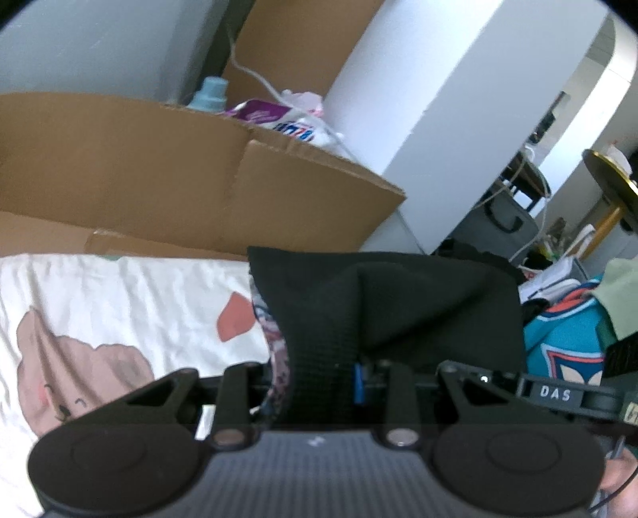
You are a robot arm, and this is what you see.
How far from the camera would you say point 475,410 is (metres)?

about 0.064m

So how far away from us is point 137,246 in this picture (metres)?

about 0.393m

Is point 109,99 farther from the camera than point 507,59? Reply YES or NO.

NO

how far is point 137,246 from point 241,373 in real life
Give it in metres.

about 0.402m

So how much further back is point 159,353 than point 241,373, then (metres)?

about 0.203m

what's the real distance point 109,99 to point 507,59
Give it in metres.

about 0.571m

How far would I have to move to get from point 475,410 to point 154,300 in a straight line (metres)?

about 0.374m

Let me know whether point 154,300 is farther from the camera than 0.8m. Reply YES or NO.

NO

